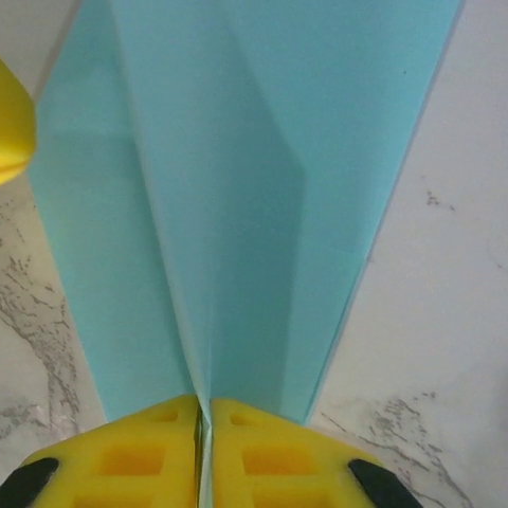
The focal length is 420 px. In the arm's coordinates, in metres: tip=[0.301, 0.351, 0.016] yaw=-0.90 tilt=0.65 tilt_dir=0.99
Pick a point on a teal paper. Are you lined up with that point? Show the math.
Teal paper: at (225, 138)
Spot straight below the gripper: (209, 415)
Error right in the image: about 0.006 m
Error up in the image: about 0.067 m
Image right, in the arm's axes = (cos(yaw), sin(yaw)) = (cos(-0.90), sin(-0.90)) = (0.622, -0.783)
Image up, in the arm's axes = (-sin(yaw), cos(yaw)) = (0.783, 0.622)
Move = error right * image right + error up * image up = 0.006 * (0.622, -0.783) + 0.067 * (0.783, 0.622) = (0.056, 0.037) m
New position = tip + move = (0.301, 0.351) + (0.056, 0.037) = (0.357, 0.388) m
Distance to move = sqrt(0.056^2 + 0.037^2) = 0.067 m
Lined up (within 0.02 m)? 0.067 >= 0.02, so no
